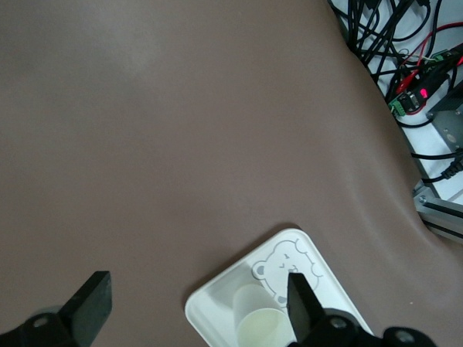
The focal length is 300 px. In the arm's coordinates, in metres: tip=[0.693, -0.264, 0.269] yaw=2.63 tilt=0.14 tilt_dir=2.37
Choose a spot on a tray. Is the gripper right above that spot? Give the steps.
Tray: at (216, 324)
Going straight down, the gripper lands at: (186, 196)
Error right in the image ≈ 0.040 m
Error up in the image ≈ -0.202 m
Image right, in the arm's axes = (cos(yaw), sin(yaw)) = (cos(2.63), sin(2.63)) = (-0.872, 0.490)
Image up, in the arm's axes = (-sin(yaw), cos(yaw)) = (-0.490, -0.872)
Move = error right × image right + error up × image up = 0.040 × (-0.872, 0.490) + (-0.202) × (-0.490, -0.872) = (0.064, 0.196) m
Target = tip + move = (0.693, -0.264) + (0.064, 0.196) = (0.757, -0.068) m
Length of the move = √(0.064² + 0.196²) = 0.206 m
Lined up (within 0.02 m)? 0.206 ≥ 0.02, so no
